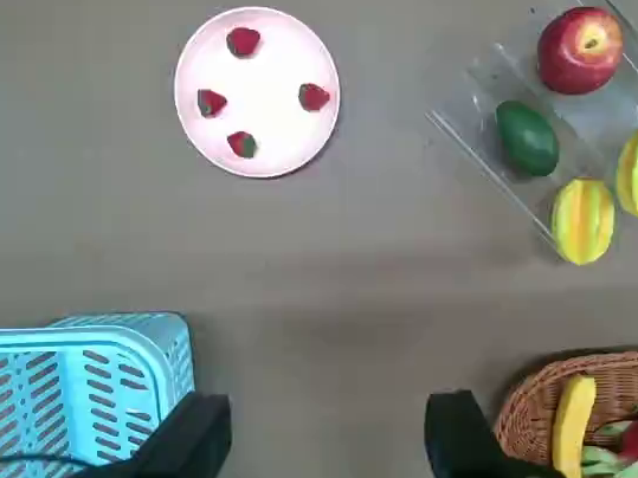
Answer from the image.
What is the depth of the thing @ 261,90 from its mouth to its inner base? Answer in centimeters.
1.3 centimeters.
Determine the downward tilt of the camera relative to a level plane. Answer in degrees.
81 deg.
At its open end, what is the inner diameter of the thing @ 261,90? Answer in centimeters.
18.3 centimeters.
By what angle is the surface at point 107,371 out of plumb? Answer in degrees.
90 deg.
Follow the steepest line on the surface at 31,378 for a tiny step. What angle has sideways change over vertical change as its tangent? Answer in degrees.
5 deg.
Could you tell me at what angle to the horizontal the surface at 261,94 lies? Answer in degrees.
0 deg.
